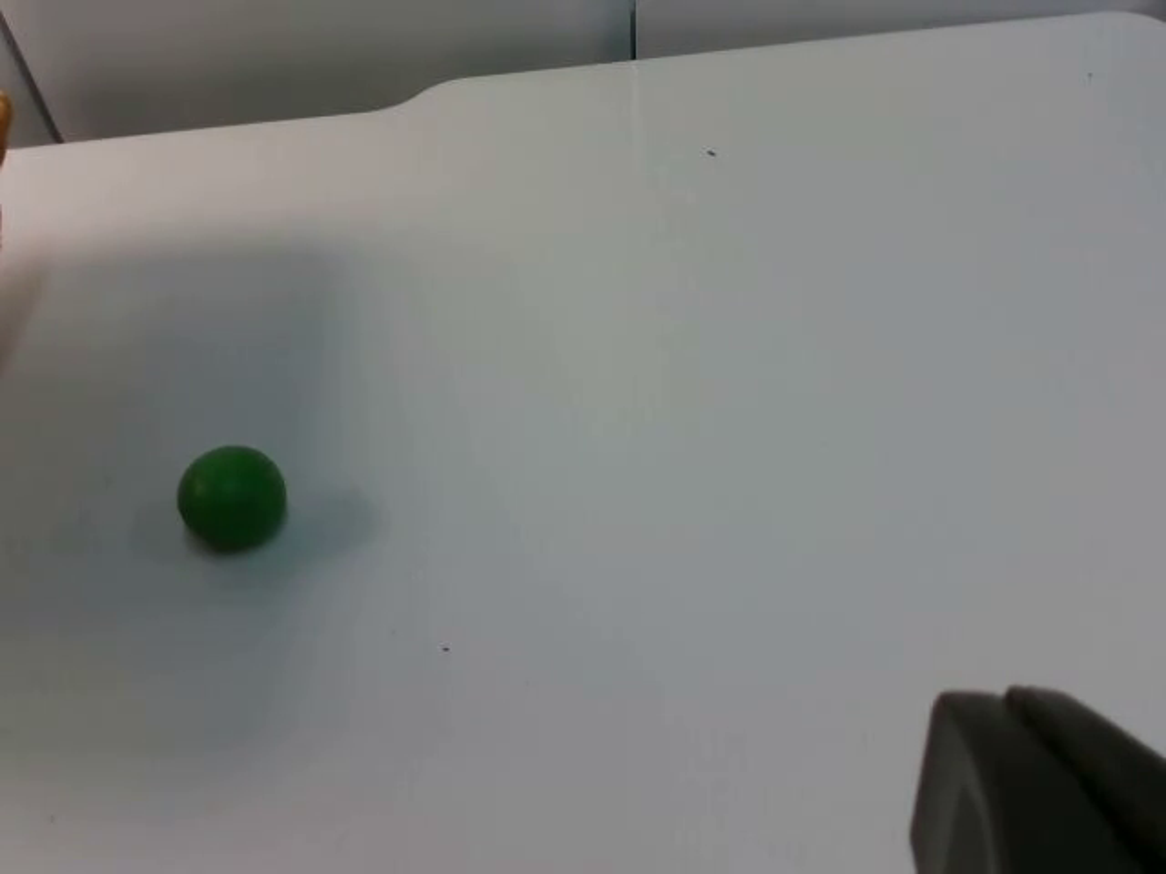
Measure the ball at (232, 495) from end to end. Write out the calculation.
Real size: about 4.5 cm
Opposite edges: (232, 447), (232, 552)
Size in pixels = 552 - 447 = 105 px
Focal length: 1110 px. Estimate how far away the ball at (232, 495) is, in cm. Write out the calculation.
Depth = focal length * real size / size in pixels = 1110 * 4.5 / 105 = 47.6 cm
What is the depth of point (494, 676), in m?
0.43
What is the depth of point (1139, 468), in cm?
48.2
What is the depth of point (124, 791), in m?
0.41
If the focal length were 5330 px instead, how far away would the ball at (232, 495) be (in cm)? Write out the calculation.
Depth = focal length * real size / size in pixels = 5330 * 4.5 / 105 = 228.4 cm
